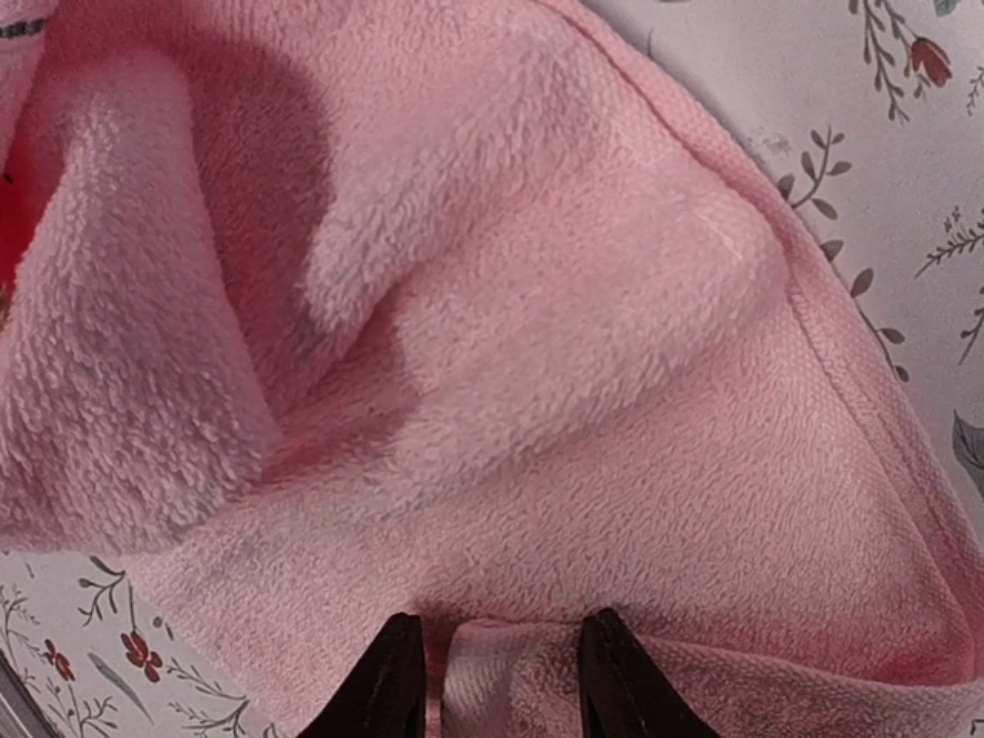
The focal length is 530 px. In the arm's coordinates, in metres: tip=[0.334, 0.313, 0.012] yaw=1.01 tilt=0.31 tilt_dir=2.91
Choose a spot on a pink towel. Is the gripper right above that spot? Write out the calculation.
Pink towel: pixel (508, 354)
Where the gripper would land: (501, 634)
Gap right in the image ≈ 0.003 m
Gap up in the image ≈ 0.056 m
Image right, in the arm's axes = (cos(yaw), sin(yaw)) = (cos(1.01), sin(1.01)) = (0.532, 0.847)
Image up, in the arm's axes = (-sin(yaw), cos(yaw)) = (-0.847, 0.532)
Move = gap right × image right + gap up × image up = 0.003 × (0.532, 0.847) + 0.056 × (-0.847, 0.532) = (-0.046, 0.032) m
Target = tip + move = (0.334, 0.313) + (-0.046, 0.032) = (0.288, 0.345) m
Length of the move = √((-0.046)² + 0.032²) = 0.056 m
Lined up (within 0.02 m)? 0.056 ≥ 0.02, so no
